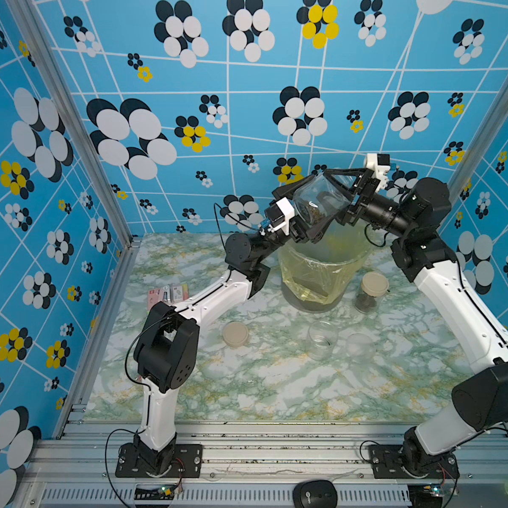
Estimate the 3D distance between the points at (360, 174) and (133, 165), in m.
0.760
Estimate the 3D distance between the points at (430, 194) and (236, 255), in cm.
35.1
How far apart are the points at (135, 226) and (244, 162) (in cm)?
51.5
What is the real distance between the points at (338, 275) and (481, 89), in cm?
63.9
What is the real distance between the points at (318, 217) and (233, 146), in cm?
51.2
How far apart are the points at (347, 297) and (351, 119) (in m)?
0.554
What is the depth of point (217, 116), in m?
0.908
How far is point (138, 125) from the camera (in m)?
0.923
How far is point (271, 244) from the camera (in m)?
0.648
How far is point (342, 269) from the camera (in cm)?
79.2
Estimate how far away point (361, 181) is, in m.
0.563
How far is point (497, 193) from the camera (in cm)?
90.4
